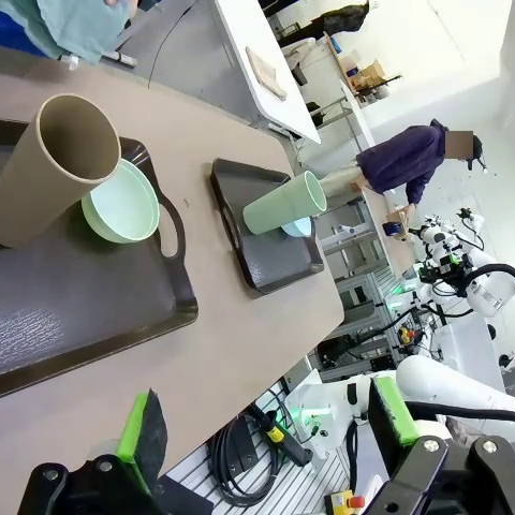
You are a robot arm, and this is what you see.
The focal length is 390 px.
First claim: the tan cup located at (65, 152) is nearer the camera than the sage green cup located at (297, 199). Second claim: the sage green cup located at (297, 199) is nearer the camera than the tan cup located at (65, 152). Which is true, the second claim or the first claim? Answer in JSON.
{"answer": "the first claim"}
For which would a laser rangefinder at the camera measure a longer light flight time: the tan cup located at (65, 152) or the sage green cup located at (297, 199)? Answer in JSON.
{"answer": "the sage green cup"}
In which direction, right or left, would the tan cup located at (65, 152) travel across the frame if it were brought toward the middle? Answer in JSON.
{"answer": "right"}
